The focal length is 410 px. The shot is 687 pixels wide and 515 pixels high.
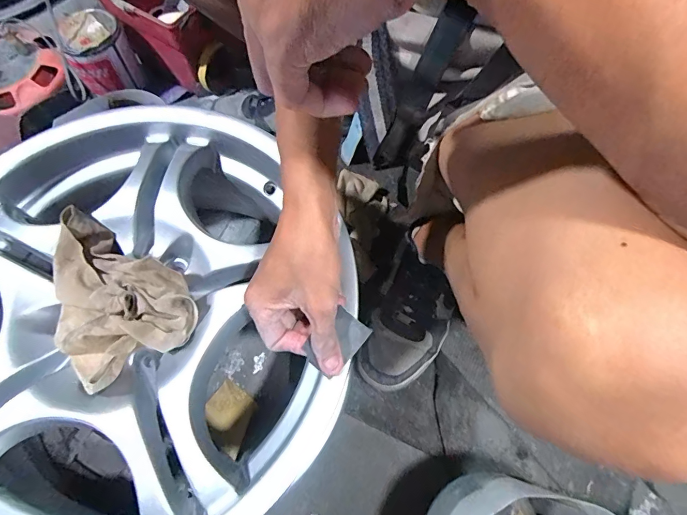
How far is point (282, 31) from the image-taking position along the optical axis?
145 mm

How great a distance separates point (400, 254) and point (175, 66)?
1.705ft

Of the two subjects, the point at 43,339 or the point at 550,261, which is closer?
the point at 550,261

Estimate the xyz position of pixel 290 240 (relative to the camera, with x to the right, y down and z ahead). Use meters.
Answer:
(-0.039, -0.012, 0.295)

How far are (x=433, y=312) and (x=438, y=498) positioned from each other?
0.684 feet

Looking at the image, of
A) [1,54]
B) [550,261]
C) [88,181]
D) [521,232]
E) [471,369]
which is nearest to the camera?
[550,261]

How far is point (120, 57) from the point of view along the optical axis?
0.65 m

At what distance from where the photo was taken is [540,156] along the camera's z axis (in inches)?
10.28

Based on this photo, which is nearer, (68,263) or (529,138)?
(529,138)

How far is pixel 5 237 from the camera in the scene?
17.51 inches

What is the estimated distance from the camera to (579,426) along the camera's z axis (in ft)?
0.53

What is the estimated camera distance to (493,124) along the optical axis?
0.969 ft

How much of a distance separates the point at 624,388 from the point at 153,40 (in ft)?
2.52

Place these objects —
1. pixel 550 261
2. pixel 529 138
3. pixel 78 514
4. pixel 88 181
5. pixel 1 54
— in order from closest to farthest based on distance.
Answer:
pixel 550 261 < pixel 529 138 < pixel 78 514 < pixel 88 181 < pixel 1 54

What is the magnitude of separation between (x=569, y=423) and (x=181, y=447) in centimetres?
29.5

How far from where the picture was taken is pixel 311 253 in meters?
0.29

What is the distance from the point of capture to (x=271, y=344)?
33.7cm

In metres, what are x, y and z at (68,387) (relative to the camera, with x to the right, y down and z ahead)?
(-0.253, 0.119, 0.357)

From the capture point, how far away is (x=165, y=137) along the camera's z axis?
478 mm

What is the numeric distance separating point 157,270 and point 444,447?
399 mm

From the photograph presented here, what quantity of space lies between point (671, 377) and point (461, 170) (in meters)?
0.21

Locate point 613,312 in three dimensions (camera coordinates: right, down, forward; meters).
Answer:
(0.092, 0.019, 0.147)
